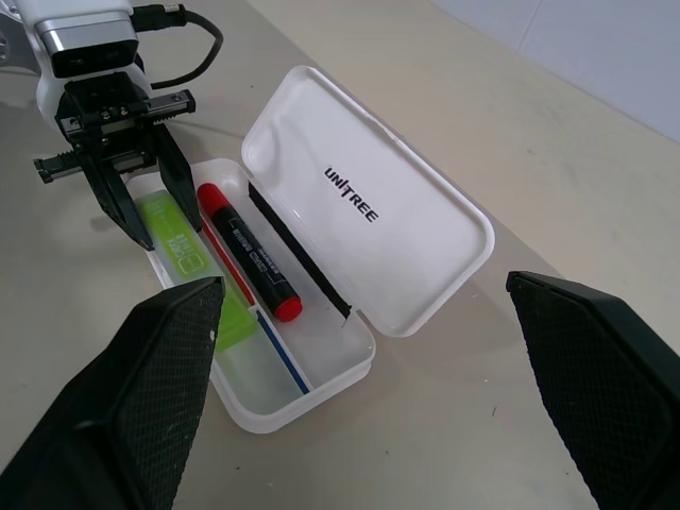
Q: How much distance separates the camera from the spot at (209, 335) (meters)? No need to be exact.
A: 0.09 meters
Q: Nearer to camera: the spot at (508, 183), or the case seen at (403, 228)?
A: The case seen at (403, 228)
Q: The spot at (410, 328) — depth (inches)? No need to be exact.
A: 8 inches
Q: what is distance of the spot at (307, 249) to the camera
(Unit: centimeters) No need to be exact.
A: 26 centimeters
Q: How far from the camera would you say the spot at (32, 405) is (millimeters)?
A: 189 millimeters
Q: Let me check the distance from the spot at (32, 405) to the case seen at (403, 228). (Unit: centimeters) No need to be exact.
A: 19 centimeters
